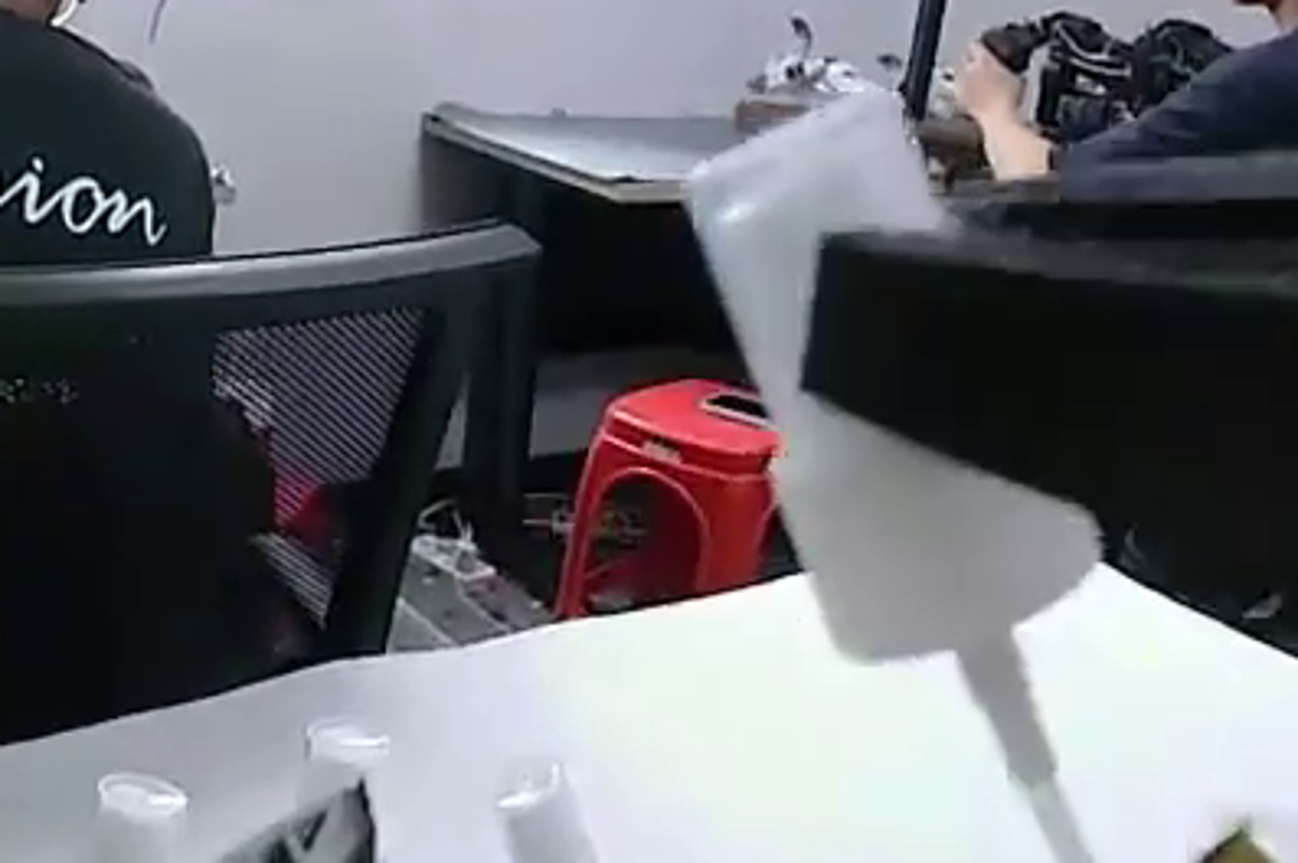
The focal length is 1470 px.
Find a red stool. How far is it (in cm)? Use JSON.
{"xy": [698, 442], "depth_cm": 185.5}
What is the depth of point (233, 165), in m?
2.167
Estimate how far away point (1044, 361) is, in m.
0.101
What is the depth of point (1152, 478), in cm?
9.7
